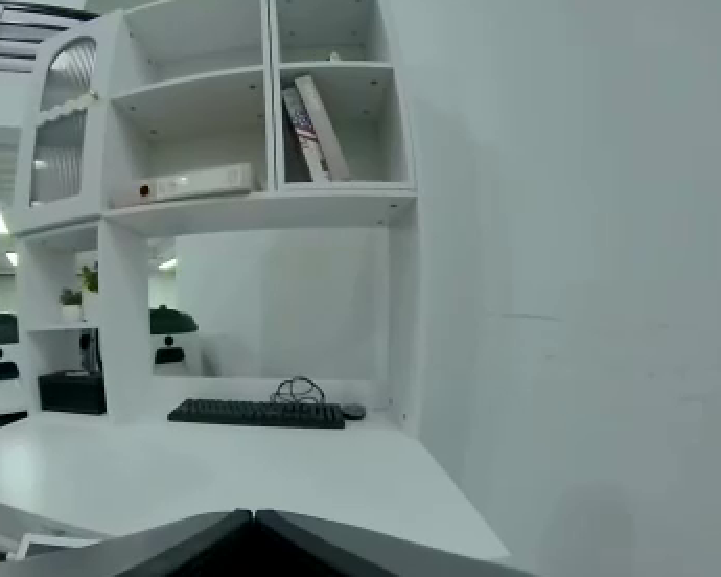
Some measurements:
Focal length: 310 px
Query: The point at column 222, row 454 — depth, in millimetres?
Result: 473
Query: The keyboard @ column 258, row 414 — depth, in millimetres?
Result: 656
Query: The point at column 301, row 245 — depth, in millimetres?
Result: 1179
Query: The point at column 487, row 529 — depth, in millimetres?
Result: 336
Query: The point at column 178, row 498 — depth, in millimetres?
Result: 318
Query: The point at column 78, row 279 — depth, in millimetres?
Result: 672
